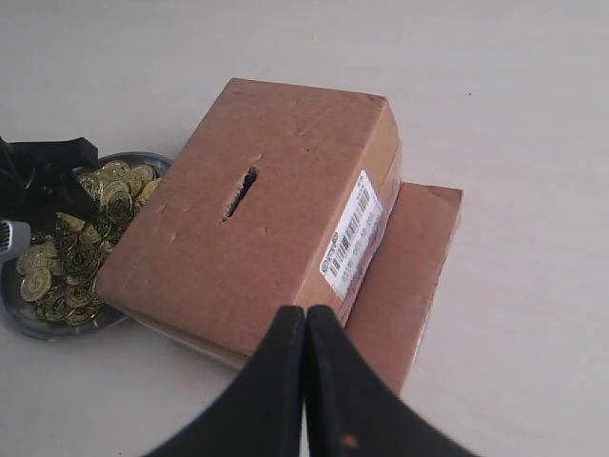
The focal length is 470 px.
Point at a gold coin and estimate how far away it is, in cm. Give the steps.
Pixel: (36, 283)
Endpoints: (21, 295), (50, 274)
Apparent size = sqrt((50 - 21)^2 + (295 - 274)^2) = 36 px
Physical size ≈ 3.2 cm
Depth = focal length * physical size / apparent size = 470 * 3.2 / 36 = 41.8 cm
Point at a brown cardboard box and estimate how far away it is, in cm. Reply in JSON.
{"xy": [245, 226], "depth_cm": 29.0}
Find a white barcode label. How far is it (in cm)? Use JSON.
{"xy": [356, 228], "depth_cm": 30.5}
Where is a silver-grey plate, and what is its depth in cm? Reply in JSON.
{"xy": [17, 311], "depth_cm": 42.5}
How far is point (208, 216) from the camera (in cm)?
30.2
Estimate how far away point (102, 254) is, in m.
0.44
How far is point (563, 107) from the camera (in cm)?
41.0
